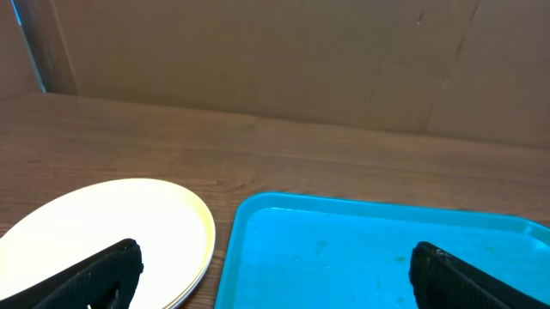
(1) I need the distance between the fingertips and the tray seen at (320, 249).
[A] 9 in
[B] 5 in
Solution: A
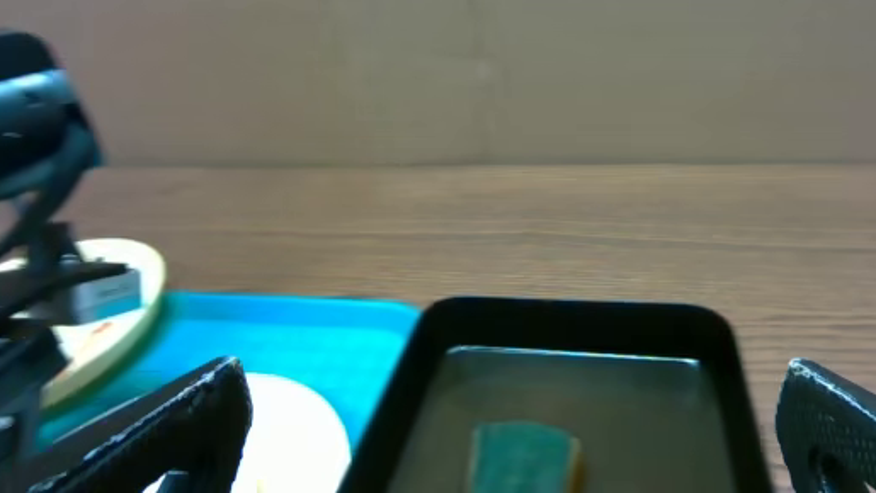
(2) I need the distance between the fingertips and the green sponge seen at (524, 459).
[A] 16 in
[B] 35 in
[C] 7 in
Solution: C
